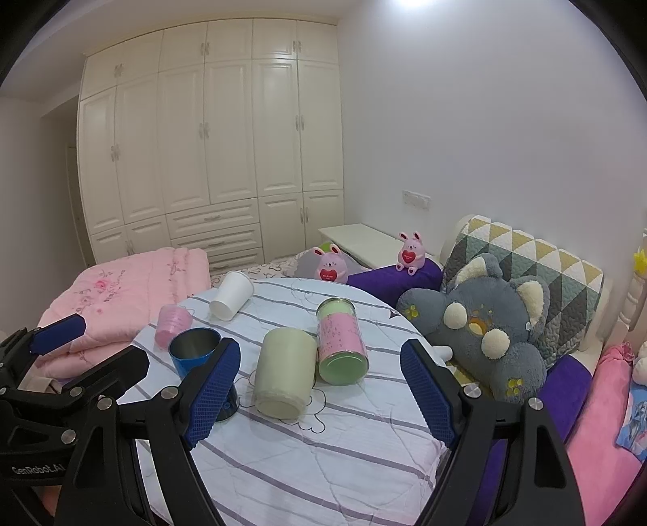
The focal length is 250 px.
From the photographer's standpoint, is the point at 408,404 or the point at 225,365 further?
the point at 408,404

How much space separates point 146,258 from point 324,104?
1.852 meters

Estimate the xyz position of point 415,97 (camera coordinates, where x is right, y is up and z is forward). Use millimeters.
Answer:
(555, 1051, 1106)

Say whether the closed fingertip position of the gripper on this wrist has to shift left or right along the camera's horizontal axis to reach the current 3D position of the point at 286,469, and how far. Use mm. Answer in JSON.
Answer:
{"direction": "left", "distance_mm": 38}

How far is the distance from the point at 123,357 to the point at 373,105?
6.370 feet

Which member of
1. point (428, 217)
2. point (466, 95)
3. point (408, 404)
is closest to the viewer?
point (408, 404)

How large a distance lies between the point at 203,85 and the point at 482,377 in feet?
8.020

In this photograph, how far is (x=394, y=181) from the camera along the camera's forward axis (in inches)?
60.04

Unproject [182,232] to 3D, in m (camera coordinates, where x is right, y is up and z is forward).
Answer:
(-1.141, 0.369, 1.816)

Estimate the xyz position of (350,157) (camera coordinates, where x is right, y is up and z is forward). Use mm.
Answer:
(258, 1014, 1941)

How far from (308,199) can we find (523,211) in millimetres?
1721

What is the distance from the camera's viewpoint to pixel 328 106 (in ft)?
5.970

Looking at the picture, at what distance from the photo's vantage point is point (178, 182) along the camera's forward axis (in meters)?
1.656

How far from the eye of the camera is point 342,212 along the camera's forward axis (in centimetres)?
229.4

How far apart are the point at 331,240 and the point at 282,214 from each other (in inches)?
24.24

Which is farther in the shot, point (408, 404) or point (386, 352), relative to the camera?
point (386, 352)

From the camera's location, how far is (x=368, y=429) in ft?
0.832

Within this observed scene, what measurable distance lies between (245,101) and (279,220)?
3.573 feet

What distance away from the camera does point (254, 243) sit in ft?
6.876

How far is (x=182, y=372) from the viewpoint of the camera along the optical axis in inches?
9.00

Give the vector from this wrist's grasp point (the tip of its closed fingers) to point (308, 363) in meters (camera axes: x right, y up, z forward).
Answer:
(-0.015, -0.069, 0.166)

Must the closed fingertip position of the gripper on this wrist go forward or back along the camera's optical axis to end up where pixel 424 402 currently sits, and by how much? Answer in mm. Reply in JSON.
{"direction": "back", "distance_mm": 44}

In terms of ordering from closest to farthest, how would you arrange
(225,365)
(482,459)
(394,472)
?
(482,459)
(225,365)
(394,472)

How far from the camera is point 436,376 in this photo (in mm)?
83

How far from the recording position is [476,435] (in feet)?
0.173

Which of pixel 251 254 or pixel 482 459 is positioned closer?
pixel 482 459

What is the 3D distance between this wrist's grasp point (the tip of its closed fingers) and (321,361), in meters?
0.190
